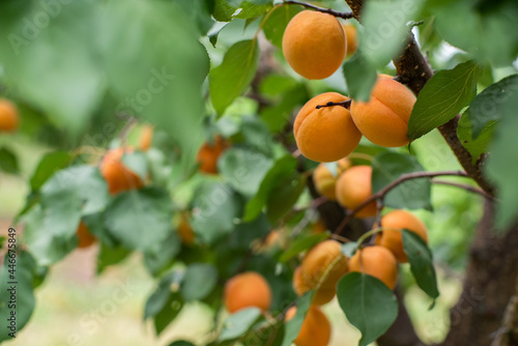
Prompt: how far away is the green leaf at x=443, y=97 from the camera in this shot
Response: 43.8 cm

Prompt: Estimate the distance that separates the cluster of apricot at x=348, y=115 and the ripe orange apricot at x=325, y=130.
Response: 1.8 cm

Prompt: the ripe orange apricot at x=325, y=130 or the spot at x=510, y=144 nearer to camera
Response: the spot at x=510, y=144

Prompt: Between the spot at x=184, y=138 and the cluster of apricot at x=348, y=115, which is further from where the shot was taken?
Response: the cluster of apricot at x=348, y=115

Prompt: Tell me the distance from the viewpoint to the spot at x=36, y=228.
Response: 69.2 cm

